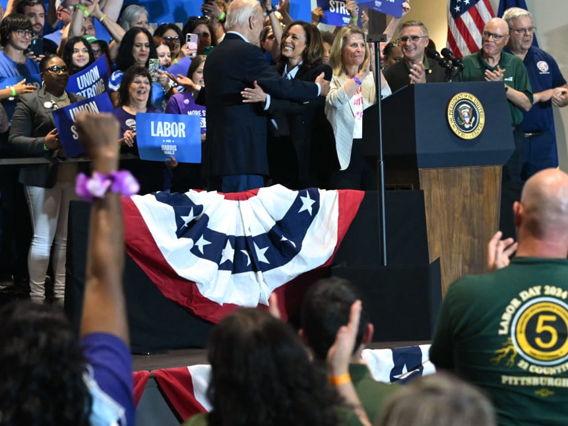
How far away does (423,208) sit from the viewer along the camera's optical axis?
37.0ft

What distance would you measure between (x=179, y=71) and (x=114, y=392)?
11279mm

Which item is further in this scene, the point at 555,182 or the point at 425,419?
the point at 555,182

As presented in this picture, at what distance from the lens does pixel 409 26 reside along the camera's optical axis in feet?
45.6

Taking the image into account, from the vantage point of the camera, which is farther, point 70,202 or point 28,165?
point 28,165

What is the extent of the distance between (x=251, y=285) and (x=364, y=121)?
3203 mm

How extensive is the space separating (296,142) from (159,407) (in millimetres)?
4891

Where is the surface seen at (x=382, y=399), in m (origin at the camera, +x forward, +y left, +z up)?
(4.88, -0.26, -0.50)

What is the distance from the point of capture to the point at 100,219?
13.4 feet

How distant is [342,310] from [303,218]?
5572 mm

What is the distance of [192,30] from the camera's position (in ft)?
54.2

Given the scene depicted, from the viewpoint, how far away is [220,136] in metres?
11.9

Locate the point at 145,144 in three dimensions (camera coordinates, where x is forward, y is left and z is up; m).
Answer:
(12.20, 0.92, 0.46)

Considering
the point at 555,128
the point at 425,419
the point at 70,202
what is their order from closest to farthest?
1. the point at 425,419
2. the point at 70,202
3. the point at 555,128

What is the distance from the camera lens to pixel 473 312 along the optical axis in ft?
16.9

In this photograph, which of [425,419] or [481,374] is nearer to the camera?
[425,419]

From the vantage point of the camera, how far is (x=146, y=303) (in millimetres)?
10233

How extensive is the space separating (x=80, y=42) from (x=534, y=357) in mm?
9702

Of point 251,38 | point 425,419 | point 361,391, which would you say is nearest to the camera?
point 425,419

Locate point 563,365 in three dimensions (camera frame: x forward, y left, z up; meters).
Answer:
(5.07, -0.77, -0.42)

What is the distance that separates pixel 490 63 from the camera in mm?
14244

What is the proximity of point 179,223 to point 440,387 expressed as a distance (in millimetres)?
7300

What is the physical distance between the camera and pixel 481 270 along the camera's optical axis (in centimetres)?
1139
